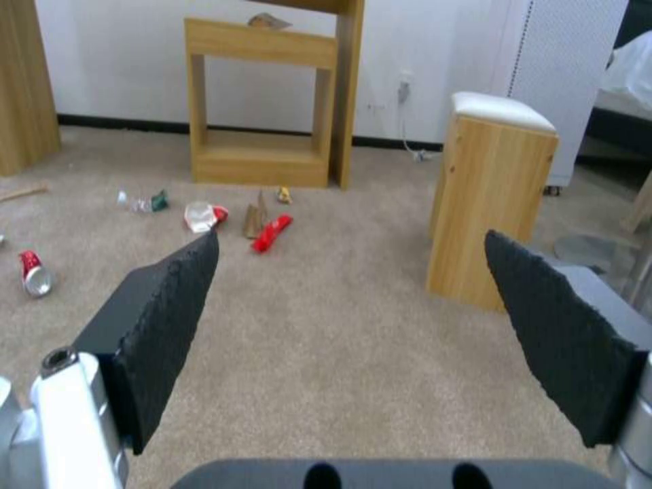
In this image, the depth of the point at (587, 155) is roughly 237.1 centimetres.
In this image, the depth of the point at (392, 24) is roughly 190.4 centimetres.
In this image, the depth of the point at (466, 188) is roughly 84.8 centimetres.
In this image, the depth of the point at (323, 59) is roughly 129.2 centimetres.
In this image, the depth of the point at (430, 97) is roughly 208.3 centimetres.
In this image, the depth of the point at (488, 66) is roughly 164.7 centimetres.
